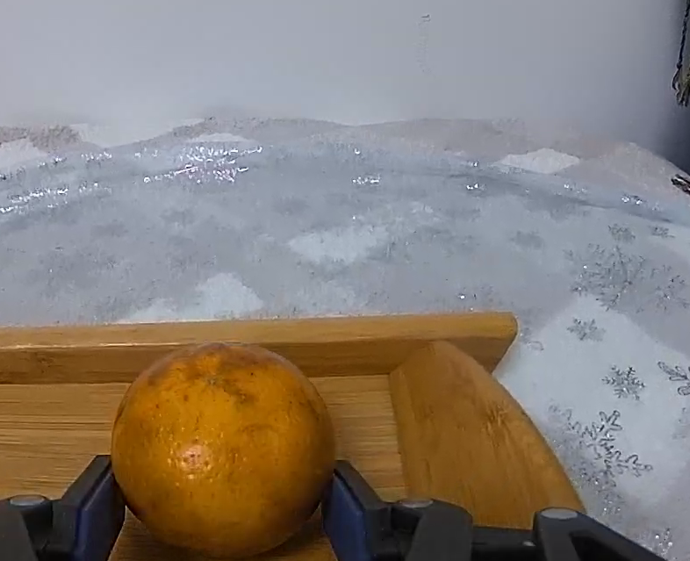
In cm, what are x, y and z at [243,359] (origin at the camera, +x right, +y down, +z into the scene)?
(-2.1, 1.6, 13.2)

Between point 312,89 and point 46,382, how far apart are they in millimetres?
376

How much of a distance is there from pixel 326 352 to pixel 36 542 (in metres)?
0.127

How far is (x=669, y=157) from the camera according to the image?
57.6 centimetres

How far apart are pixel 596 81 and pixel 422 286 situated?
0.365 m

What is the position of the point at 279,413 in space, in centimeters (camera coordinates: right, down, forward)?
(-1.2, 2.6, 12.3)

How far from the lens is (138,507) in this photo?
0.121m

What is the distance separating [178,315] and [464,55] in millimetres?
367

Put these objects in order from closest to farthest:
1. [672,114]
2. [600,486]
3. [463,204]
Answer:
1. [600,486]
2. [463,204]
3. [672,114]

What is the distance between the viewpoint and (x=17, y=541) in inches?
3.04

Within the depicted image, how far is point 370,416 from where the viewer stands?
0.649 feet

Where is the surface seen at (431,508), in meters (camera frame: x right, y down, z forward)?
(0.015, 0.036, 0.099)

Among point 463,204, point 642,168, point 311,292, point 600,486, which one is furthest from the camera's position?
point 642,168

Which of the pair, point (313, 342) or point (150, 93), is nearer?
point (313, 342)

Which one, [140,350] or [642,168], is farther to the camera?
[642,168]

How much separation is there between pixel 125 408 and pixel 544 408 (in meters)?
0.147

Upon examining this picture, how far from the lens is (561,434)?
0.206 metres

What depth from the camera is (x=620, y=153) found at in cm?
46.7

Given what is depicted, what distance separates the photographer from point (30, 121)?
1.632 ft

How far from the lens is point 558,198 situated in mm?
363

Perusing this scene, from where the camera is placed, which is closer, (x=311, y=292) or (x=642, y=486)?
(x=642, y=486)

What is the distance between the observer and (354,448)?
18.7cm

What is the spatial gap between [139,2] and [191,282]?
11.82 inches
